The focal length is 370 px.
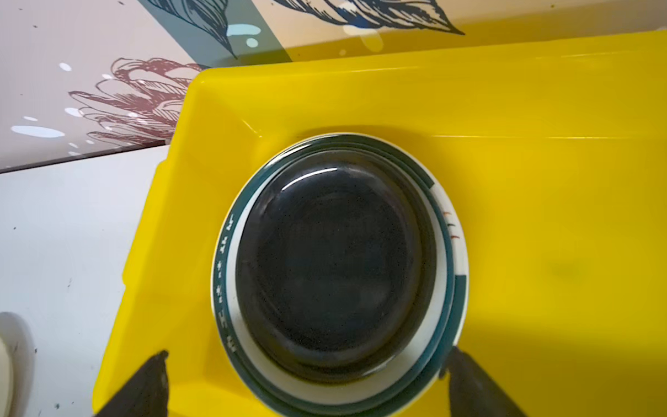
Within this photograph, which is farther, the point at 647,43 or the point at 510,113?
the point at 510,113

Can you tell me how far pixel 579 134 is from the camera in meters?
0.271

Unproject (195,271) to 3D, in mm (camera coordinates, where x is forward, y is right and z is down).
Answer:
(305, -114, 47)

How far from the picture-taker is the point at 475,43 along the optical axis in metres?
0.298

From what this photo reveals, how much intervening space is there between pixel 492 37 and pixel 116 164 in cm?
43.3

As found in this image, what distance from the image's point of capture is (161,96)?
37.2 cm

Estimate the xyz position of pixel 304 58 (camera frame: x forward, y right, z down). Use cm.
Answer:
(31.6, -2.6, -12.5)

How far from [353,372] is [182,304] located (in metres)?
0.140

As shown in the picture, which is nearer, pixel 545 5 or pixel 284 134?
pixel 545 5

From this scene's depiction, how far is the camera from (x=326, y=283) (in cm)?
28.3

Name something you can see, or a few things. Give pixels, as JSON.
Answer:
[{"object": "black plate", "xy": [332, 263]}]

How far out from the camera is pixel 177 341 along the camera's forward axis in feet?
0.956

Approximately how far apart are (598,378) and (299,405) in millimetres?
183

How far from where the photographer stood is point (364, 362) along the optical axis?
0.251 metres

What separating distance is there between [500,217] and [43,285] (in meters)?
0.491

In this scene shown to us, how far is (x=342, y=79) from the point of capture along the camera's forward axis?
0.255 m

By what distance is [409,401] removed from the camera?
0.244 meters

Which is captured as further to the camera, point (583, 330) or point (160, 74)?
point (160, 74)
